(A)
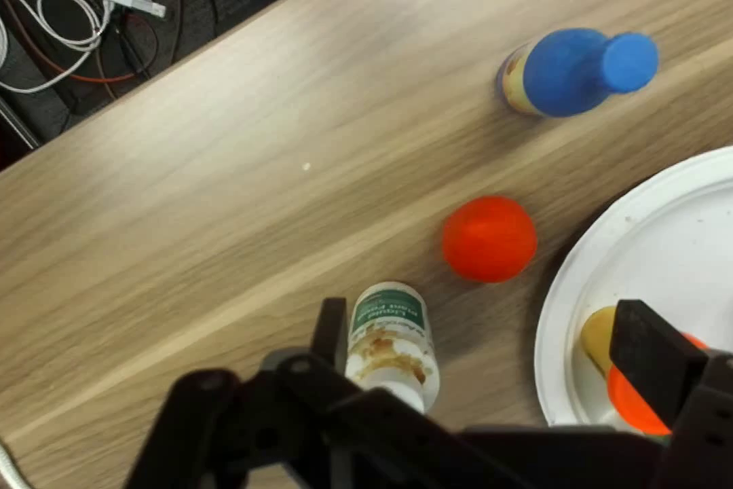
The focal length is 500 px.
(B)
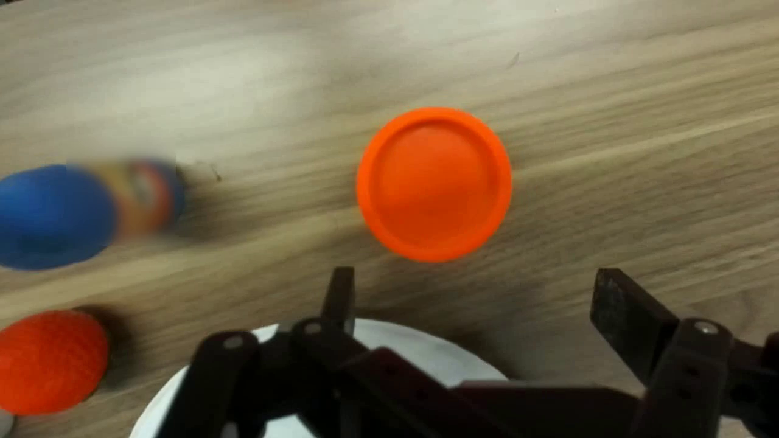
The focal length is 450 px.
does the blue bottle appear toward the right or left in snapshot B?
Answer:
Left.
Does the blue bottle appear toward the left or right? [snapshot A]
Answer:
Right.
